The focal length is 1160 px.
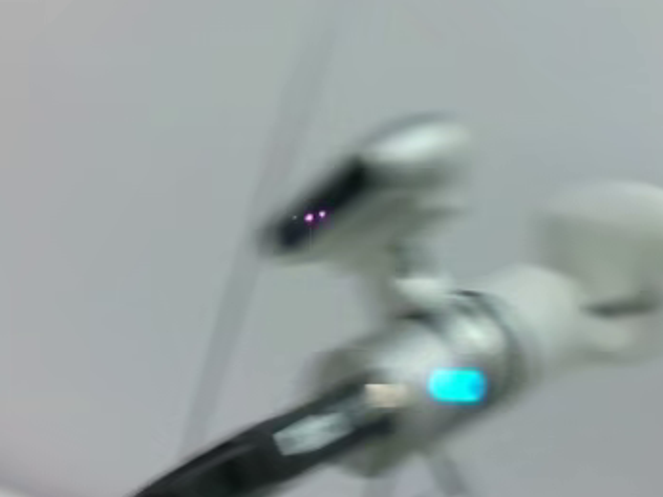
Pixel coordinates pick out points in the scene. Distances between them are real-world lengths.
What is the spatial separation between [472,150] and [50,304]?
1.145 ft

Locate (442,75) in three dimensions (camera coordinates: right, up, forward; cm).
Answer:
(8.2, 12.9, 87.6)

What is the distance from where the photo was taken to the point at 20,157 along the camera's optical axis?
0.914 meters

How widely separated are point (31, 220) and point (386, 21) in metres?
0.317

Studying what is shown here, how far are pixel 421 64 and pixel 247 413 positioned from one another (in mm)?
296

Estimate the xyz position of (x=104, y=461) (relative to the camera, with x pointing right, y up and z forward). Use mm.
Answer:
(-178, -167, 902)

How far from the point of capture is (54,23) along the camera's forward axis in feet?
2.993

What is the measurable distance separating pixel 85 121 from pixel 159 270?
0.434ft

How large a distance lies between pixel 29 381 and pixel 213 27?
0.313 meters

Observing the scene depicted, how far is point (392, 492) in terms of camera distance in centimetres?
87.6

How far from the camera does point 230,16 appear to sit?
896 mm

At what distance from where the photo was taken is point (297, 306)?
0.887 m

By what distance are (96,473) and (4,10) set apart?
0.374 meters

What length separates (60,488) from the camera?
90.6 cm

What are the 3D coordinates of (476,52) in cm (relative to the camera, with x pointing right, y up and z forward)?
(10.7, 14.5, 87.3)

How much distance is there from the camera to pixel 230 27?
0.895m

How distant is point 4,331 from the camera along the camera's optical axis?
913 mm

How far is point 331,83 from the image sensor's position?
0.886m
